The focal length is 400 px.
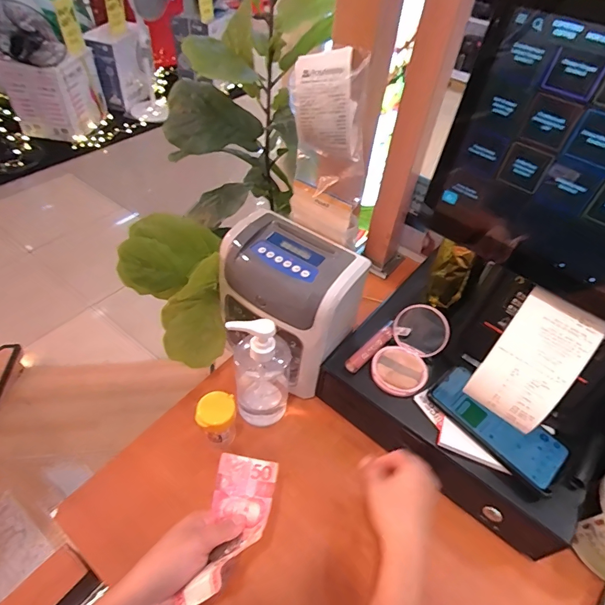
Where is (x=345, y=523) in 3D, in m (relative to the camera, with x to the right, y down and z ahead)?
(0.052, 0.272, 0.495)

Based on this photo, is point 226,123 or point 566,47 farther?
point 226,123

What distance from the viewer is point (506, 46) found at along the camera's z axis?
1.144 ft

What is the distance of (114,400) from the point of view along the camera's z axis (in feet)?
5.189

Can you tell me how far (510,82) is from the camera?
0.359 meters

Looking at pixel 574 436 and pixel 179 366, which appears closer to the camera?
pixel 574 436

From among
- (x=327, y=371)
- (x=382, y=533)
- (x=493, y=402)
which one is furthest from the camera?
(x=327, y=371)

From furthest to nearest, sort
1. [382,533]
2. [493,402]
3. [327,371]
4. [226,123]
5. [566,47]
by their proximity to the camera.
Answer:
1. [226,123]
2. [327,371]
3. [493,402]
4. [382,533]
5. [566,47]

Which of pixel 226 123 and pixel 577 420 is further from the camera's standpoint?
pixel 226 123

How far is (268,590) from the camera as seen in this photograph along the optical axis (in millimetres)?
444

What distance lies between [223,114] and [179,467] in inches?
23.45

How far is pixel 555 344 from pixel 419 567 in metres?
0.256

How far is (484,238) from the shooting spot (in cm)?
79.7

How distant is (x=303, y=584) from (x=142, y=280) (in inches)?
16.82

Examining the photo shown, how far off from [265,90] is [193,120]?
0.469ft

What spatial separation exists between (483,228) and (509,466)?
51.5cm

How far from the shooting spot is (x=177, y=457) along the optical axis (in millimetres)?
528

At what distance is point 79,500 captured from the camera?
486 mm

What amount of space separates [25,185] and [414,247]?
2.300 m

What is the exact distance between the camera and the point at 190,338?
546 millimetres

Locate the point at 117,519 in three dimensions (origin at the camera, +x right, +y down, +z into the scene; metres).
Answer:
(-0.222, 0.260, 0.482)

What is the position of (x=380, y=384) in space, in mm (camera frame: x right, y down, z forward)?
(100, 106, 519)

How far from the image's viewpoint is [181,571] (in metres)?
0.359
